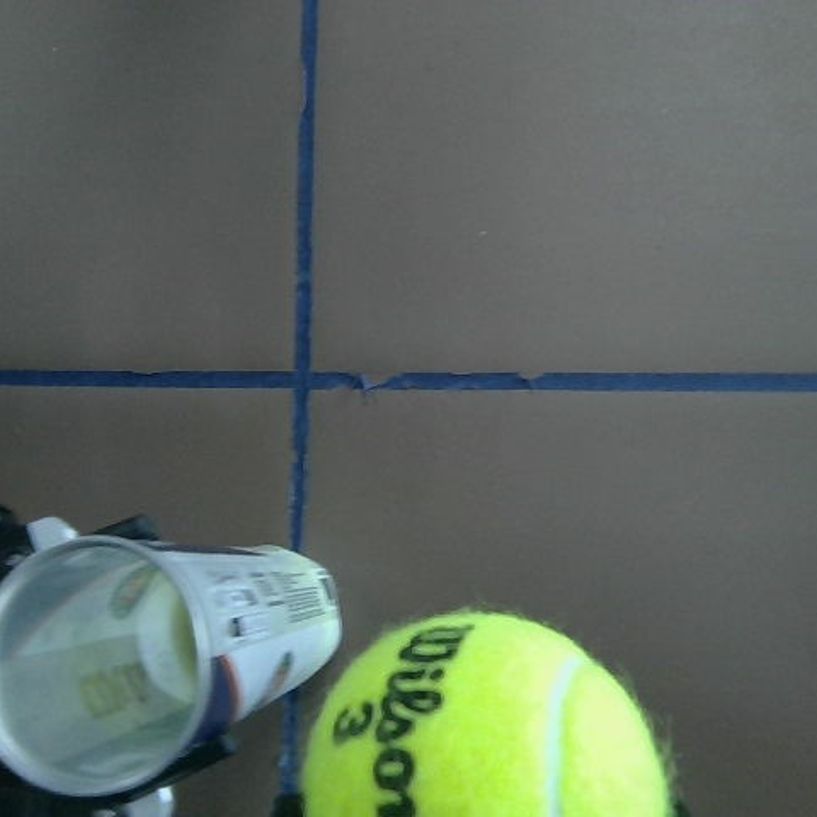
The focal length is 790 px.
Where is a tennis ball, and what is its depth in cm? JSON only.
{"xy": [472, 714], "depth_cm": 12.7}
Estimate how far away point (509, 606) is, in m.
0.428
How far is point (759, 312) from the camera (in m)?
0.423
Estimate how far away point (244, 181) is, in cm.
47.4
